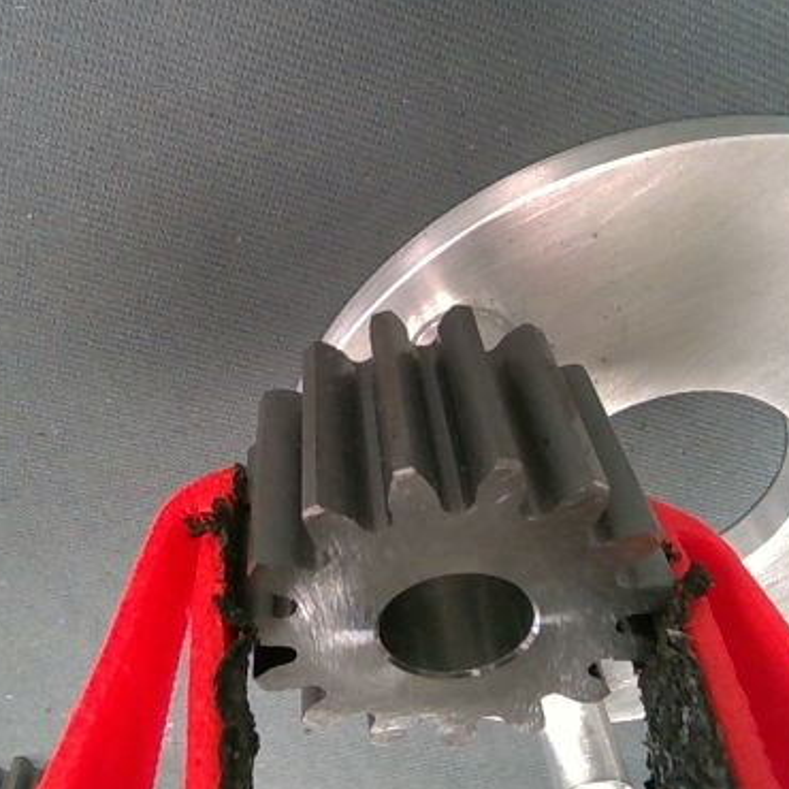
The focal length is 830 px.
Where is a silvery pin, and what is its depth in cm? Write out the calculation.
Pixel: (591, 781)
Edge pixels: (549, 763), (616, 748)
Size in pixels = sqrt((616 - 549)^2 + (763 - 748)^2) = 69 px
Actual size: about 1.3 cm
Distance from the camera = focal length * actual size / size in pixels = 830 * 1.3 / 69 = 15.6 cm
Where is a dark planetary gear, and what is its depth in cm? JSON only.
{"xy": [438, 514], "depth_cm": 7.2}
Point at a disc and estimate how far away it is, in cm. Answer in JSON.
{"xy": [726, 278], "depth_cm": 12.1}
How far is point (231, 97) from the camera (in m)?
0.11
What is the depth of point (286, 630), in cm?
7.9
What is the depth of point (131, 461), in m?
0.14
